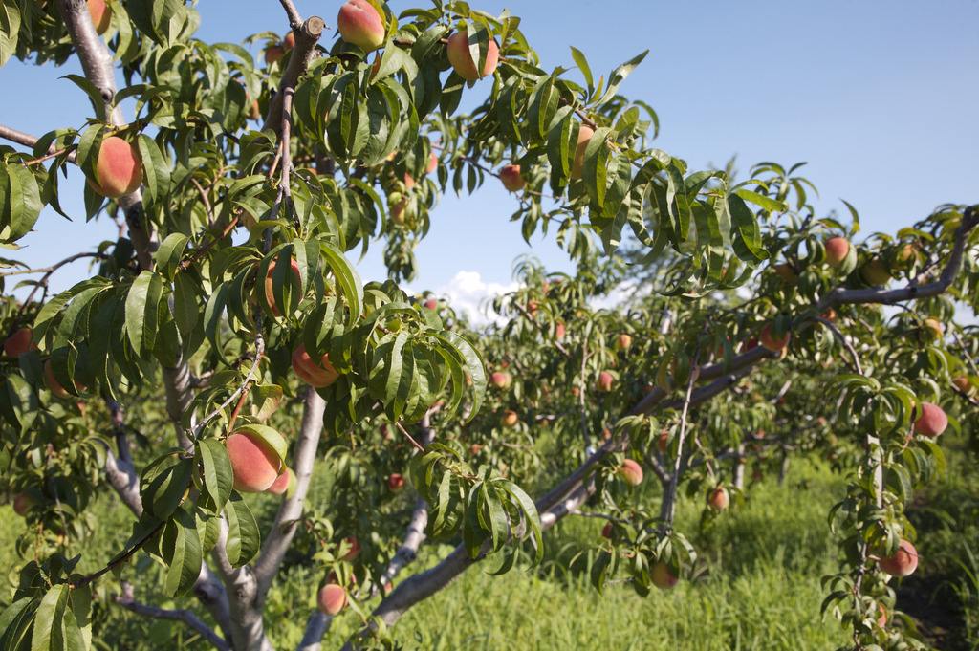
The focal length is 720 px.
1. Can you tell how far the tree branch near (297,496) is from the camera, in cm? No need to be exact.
About 140 centimeters.
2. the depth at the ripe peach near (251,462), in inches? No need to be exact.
About 28 inches.
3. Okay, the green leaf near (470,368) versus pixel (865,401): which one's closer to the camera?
The green leaf near (470,368).
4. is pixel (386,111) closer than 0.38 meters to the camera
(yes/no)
No.
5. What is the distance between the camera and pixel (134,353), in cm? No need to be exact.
About 65 centimeters.
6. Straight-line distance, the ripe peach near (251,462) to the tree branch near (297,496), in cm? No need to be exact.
About 72 centimeters.
